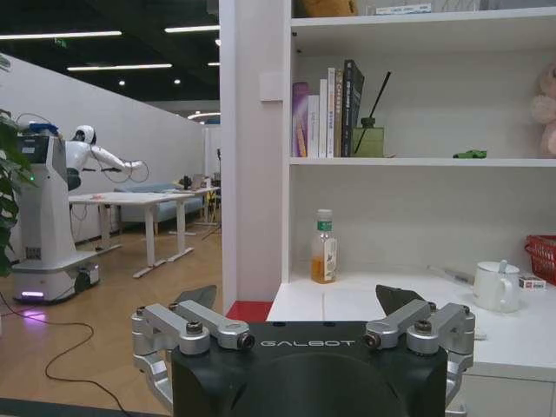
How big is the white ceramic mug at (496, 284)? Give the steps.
True span: about 11.0 cm
Opposite edges: (496, 262), (496, 310)
Apparent span = 310 - 262 = 48 px
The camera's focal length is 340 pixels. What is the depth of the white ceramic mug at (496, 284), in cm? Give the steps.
Depth = focal length * true span / apparent span = 340 * 11.0 / 48 = 77.9 cm
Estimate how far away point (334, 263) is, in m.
0.962
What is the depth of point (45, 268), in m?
2.559
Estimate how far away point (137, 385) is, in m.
1.683
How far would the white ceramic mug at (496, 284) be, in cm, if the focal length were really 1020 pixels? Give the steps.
Depth = focal length * true span / apparent span = 1020 * 11.0 / 48 = 233.8 cm
